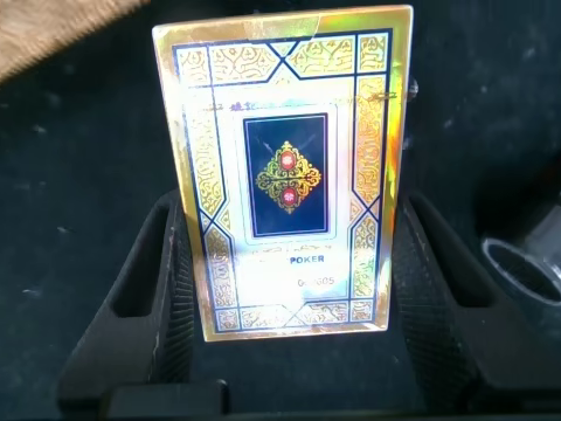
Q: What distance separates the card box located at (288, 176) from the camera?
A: 9.3 cm
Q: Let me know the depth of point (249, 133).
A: 8.7 cm
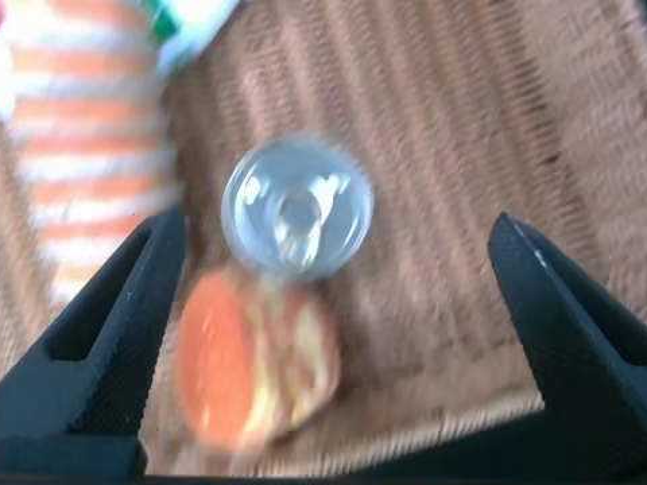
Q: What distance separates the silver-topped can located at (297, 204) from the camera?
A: 19.3 cm
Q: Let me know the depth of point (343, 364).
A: 23.2 cm
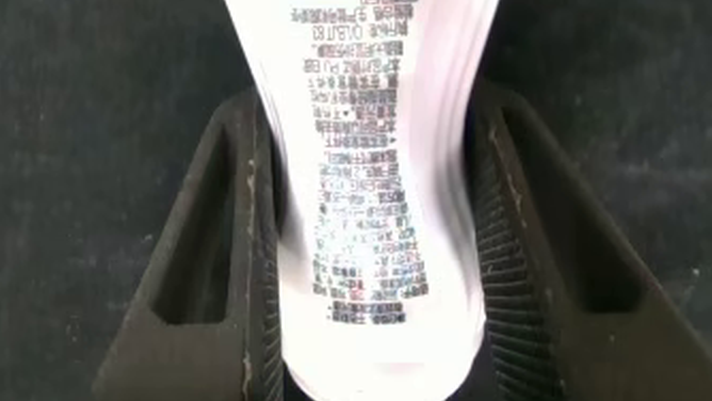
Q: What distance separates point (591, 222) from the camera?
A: 9.3 cm
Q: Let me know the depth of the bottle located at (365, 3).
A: 9.4 cm
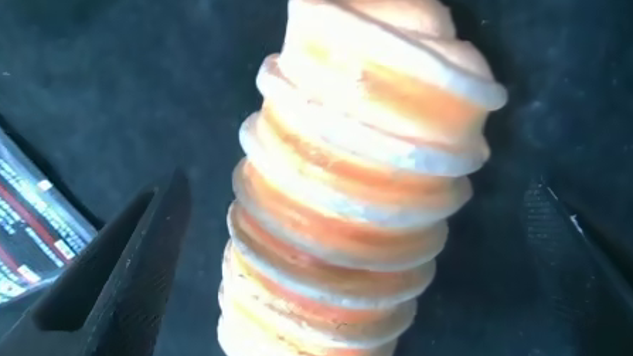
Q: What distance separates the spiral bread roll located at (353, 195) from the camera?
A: 10.8 cm
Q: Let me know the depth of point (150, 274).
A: 10.4 cm
